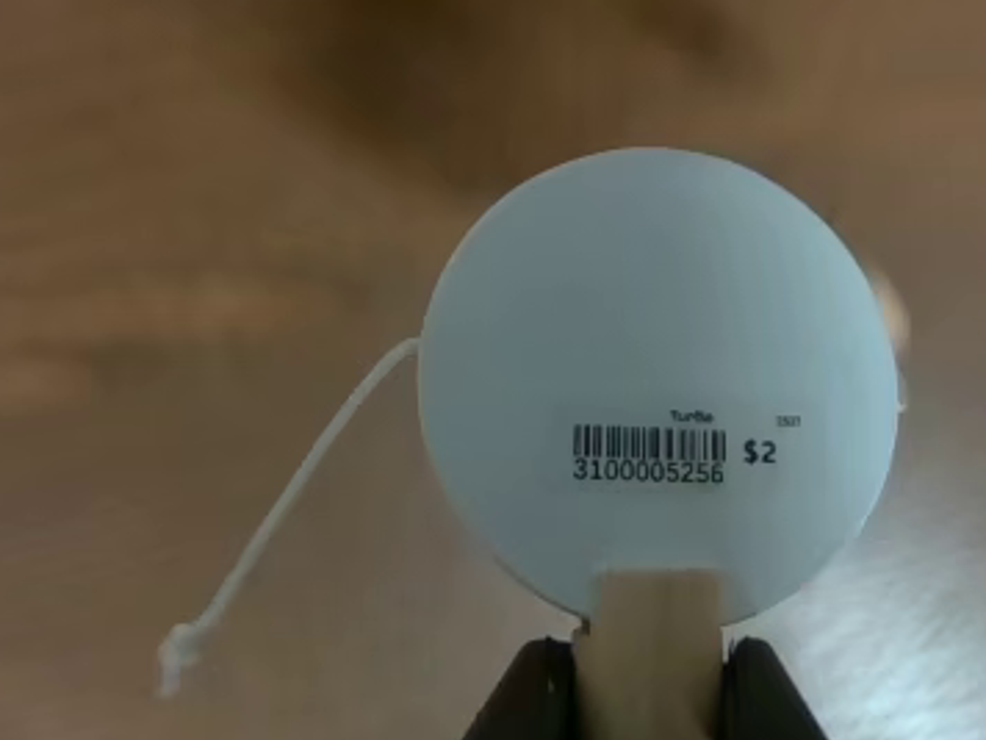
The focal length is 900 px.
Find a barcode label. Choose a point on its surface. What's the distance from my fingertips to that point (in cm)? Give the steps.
Where the fingertips would meet: at (620, 692), depth: about 9.5 cm
Barcode label: at (602, 442), depth: about 8.8 cm
Ahead = object depth - fingertip depth = 8.8 - 9.5 = -0.7 cm
Right of the fingertips: about -0.2 cm
Down from the fingertips: about -2.7 cm
Total distance = sqrt(ahead^2 + right^2 + down^2) = sqrt((-0.7)^2 + (-0.2)^2 + (-2.7)^2) = 2.8 cm
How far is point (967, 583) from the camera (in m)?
0.22
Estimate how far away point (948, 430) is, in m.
0.21
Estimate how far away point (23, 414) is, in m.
0.21
